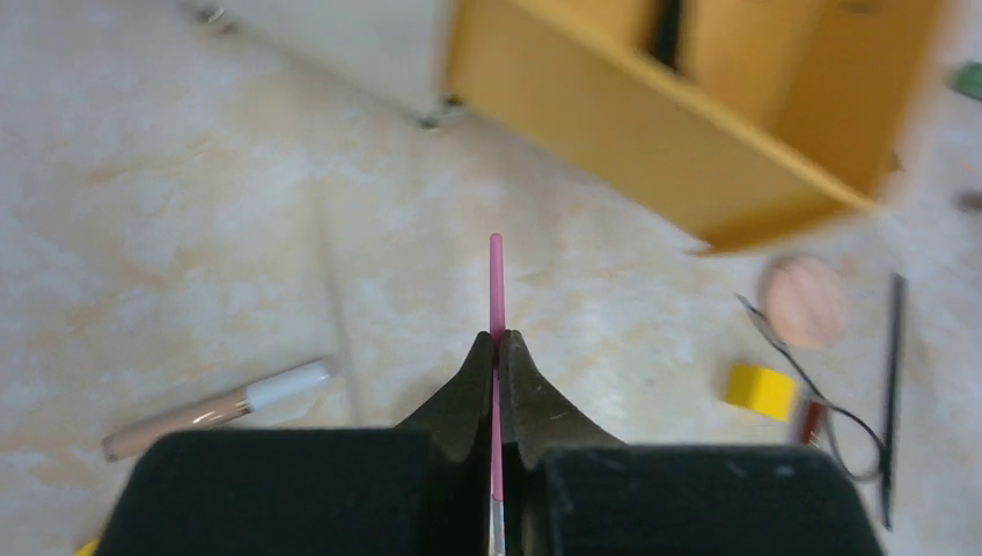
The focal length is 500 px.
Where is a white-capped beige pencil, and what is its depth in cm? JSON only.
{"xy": [220, 405], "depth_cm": 24.0}
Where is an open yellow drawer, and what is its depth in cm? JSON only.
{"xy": [695, 151], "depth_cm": 14.5}
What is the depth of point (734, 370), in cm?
30.6
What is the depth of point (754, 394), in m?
0.28
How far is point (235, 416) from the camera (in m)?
0.24
